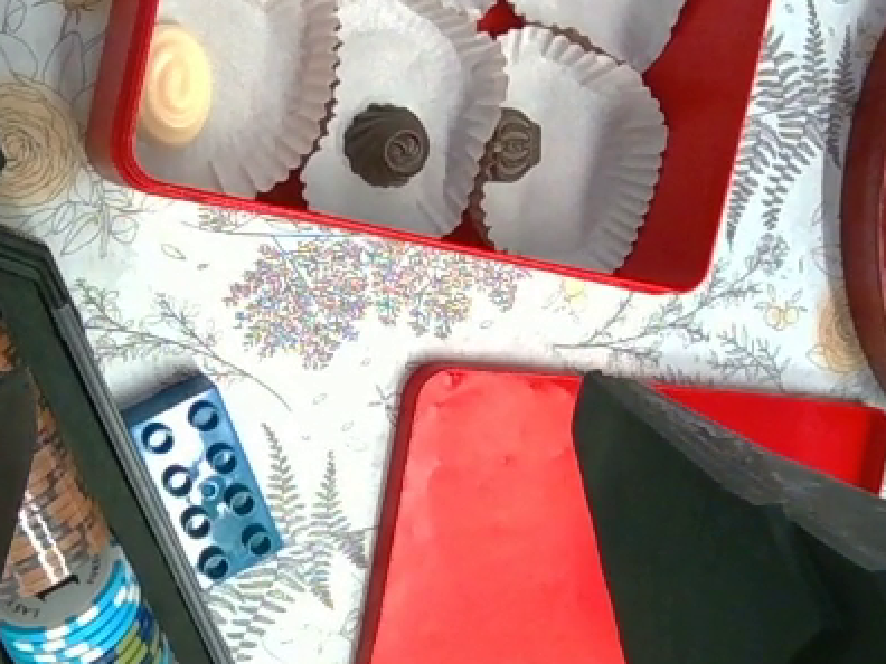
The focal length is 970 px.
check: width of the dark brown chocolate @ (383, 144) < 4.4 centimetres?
yep
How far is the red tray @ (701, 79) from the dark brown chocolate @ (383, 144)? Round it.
12 centimetres
